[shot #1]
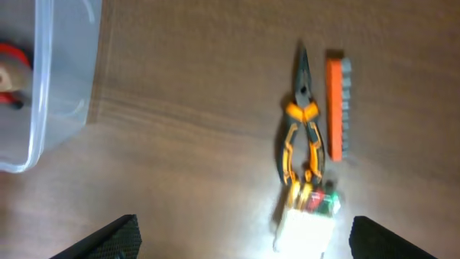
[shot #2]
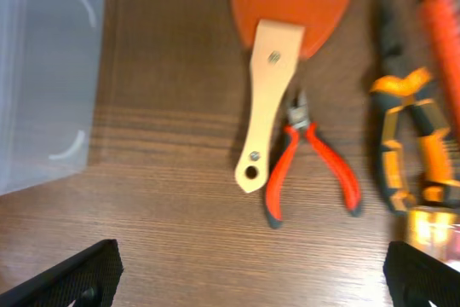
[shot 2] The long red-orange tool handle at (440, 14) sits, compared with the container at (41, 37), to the right in the photo.
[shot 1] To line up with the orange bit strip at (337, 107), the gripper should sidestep right.
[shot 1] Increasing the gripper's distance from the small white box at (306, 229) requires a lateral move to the left.
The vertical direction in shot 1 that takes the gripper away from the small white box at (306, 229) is up.
